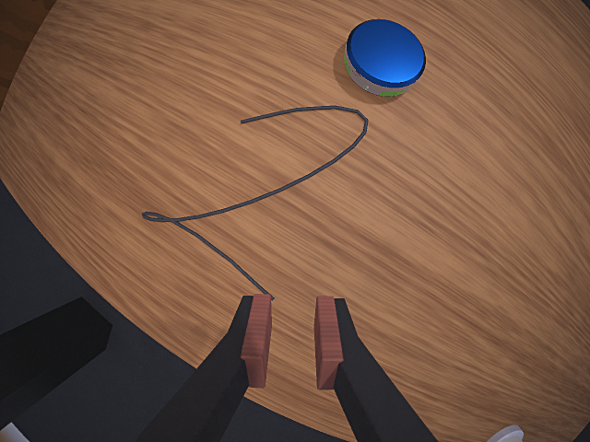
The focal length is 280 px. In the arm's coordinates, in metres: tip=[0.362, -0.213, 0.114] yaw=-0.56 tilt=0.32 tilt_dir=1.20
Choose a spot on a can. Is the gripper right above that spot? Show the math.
Can: pixel (383, 57)
Going straight down, the gripper lands at: (306, 238)
Error right in the image: about 0.073 m
Error up in the image: about 0.187 m
Image right, in the arm's axes = (cos(yaw), sin(yaw)) = (cos(-0.56), sin(-0.56)) = (0.847, -0.531)
Image up, in the arm's axes = (-sin(yaw), cos(yaw)) = (0.531, 0.847)
Move = error right * image right + error up * image up = 0.073 * (0.847, -0.531) + 0.187 * (0.531, 0.847) = (0.161, 0.120) m
New position = tip + move = (0.362, -0.213) + (0.161, 0.120) = (0.523, -0.093) m
Distance to move = sqrt(0.161^2 + 0.120^2) = 0.201 m
Lined up (within 0.02 m)? 0.201 >= 0.02, so no
